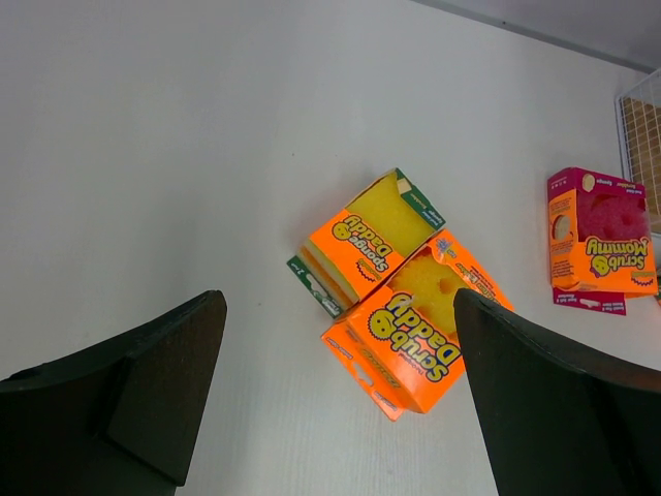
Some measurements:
> How far from the point at [269, 233] is the point at [394, 145]?
1) 172 millimeters 2) 876 millimeters 3) 296 millimeters 4) 509 millimeters
1
> Now determine: the point at [587, 189] or the point at [367, 373], which is farther from the camera?
1) the point at [367, 373] 2) the point at [587, 189]
2
> When you look at this picture and think about how far things are from the camera, which would you say is nearer, the point at [565, 79] or the point at [248, 453]?
1) the point at [248, 453] 2) the point at [565, 79]
1
> Distance of the point at [269, 233] from the lens?
1) 248 millimeters 2) 380 millimeters
2
